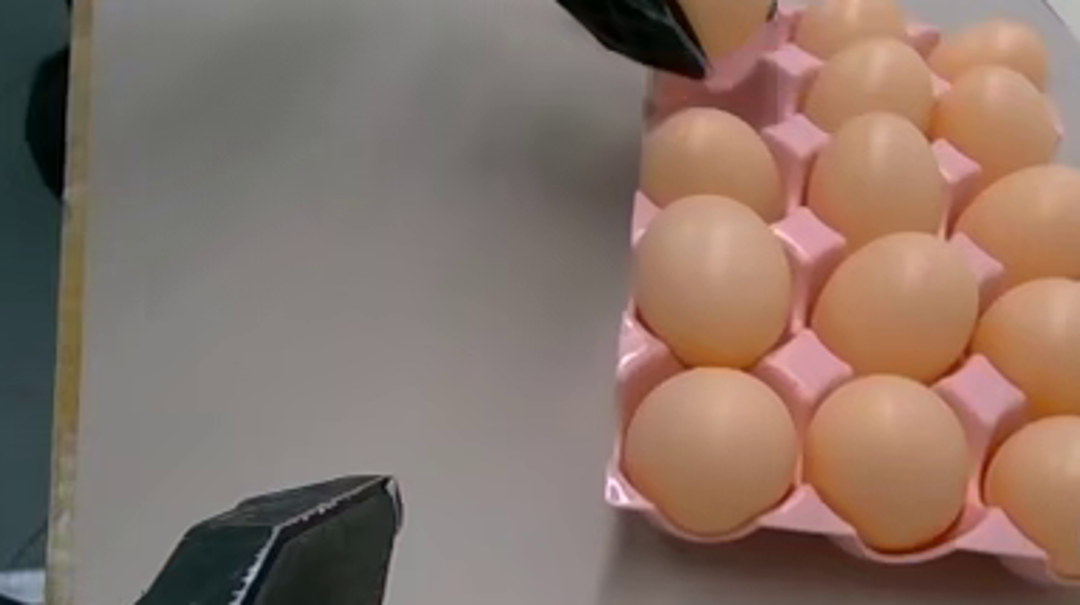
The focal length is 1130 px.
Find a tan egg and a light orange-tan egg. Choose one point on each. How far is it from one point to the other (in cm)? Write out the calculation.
Tan egg: pixel (886, 442), depth: about 25.3 cm
Light orange-tan egg: pixel (1067, 465), depth: about 25.9 cm
Offset across the image: about 4.3 cm
Depth offset = 25.9 - 25.3 = 0.6 cm
Total distance = sqrt(offset across the image^2 + depth offset^2) = sqrt(4.3^2 + 0.6^2) = 4.3 cm
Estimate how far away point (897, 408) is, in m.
0.257
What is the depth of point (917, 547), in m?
0.264
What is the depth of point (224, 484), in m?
0.269
